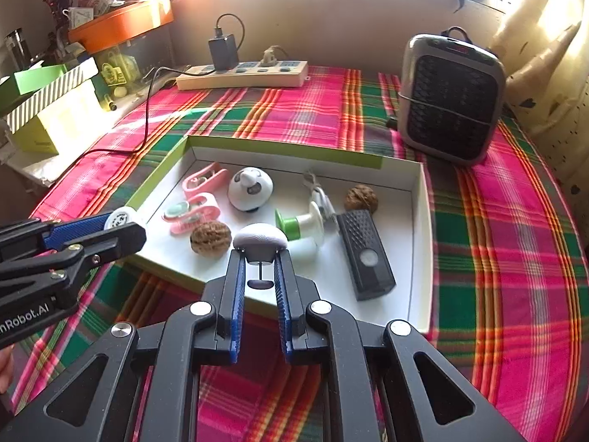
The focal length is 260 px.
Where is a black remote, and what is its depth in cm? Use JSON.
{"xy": [372, 275], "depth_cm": 14.6}
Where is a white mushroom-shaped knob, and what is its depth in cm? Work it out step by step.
Position in the image: (259, 241)
Endpoints: (244, 226), (274, 256)
Size in the image = √((274 - 244)² + (256 - 226)²) = 42 px
Actual size ≈ 1.9 cm
Distance = focal length · actual size / size in the image = 260 · 1.9 / 42 = 11.8 cm
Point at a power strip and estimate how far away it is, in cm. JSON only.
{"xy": [287, 73], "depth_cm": 39.8}
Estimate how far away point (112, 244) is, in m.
0.12
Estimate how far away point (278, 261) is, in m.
0.11
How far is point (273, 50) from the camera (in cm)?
43.0
